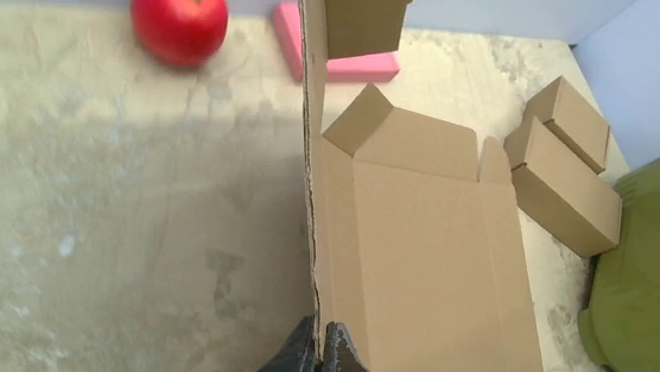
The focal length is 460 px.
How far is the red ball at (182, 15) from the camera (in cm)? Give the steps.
Physical size ≈ 7.5 cm
Edge pixels: (132, 15), (227, 15)
Size in pixels = 227 - 132 = 95 px
Distance = focal length × physical size / size in pixels = 460 × 7.5 / 95 = 36.3 cm
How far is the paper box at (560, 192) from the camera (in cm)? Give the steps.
Physical size ≈ 19.8 cm
Edge pixels: (505, 140), (616, 245)
Size in pixels = √((616 - 505)² + (245 - 140)²) = 153 px
Distance = focal length × physical size / size in pixels = 460 × 19.8 / 153 = 59.5 cm
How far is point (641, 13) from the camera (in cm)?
79.1
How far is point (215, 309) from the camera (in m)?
0.363
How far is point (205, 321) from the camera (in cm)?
35.6
